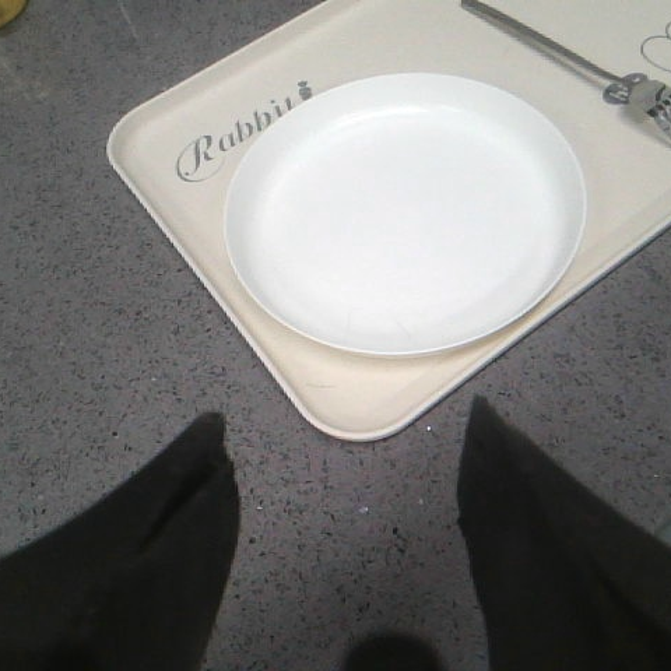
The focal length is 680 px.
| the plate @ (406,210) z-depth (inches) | 14.3 |
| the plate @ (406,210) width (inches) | 7.1 |
